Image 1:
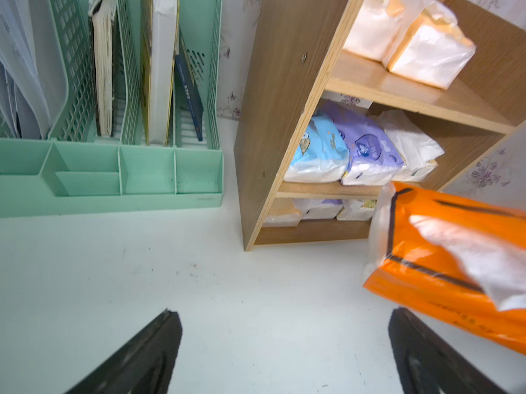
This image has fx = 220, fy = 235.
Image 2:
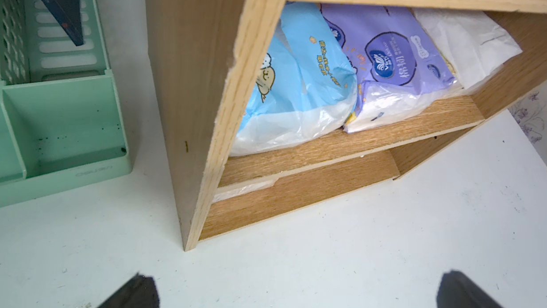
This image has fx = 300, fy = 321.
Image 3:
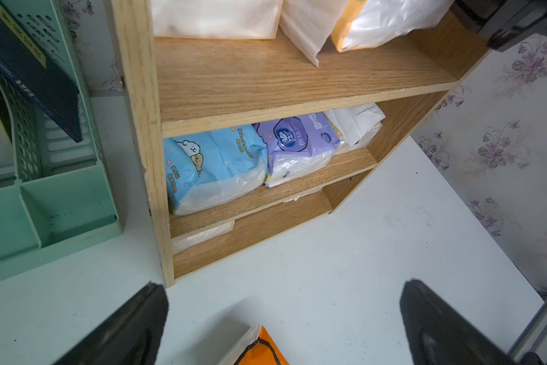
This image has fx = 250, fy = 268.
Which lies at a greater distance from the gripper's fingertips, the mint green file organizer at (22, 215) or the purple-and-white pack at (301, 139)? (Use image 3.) mint green file organizer
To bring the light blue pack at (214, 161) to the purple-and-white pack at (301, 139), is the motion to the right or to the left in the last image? right
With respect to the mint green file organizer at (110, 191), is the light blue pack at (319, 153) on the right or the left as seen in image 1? right
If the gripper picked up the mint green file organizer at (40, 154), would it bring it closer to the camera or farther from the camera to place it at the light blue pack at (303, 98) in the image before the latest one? closer
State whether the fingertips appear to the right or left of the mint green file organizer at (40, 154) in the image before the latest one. right
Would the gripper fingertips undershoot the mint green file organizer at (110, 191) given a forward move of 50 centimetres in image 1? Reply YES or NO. NO
